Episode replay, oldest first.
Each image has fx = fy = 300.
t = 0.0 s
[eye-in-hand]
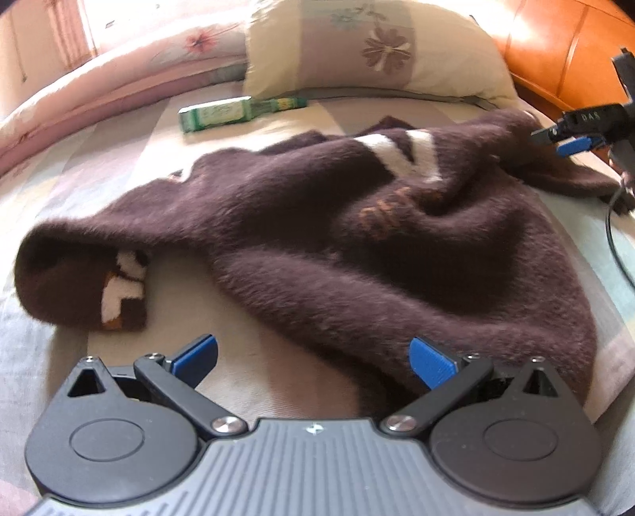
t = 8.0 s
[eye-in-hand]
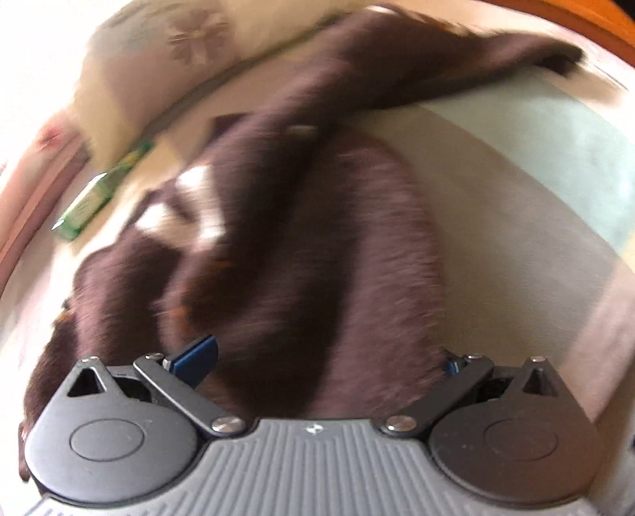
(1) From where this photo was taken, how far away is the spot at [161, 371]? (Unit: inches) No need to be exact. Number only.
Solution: 3
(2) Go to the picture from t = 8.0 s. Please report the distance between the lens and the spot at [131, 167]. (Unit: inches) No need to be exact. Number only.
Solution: 16
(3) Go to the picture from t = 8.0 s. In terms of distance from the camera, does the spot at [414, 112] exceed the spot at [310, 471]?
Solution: yes
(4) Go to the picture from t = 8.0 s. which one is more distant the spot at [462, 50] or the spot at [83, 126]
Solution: spot at [83, 126]
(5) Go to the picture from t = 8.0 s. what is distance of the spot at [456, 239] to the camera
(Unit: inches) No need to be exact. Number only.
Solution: 7
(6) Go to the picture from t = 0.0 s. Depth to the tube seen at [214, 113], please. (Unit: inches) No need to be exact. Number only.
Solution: 18
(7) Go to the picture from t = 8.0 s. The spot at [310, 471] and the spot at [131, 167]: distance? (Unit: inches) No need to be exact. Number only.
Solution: 20
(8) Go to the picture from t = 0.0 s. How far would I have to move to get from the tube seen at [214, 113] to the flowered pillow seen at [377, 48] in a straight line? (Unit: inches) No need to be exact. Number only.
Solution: 13
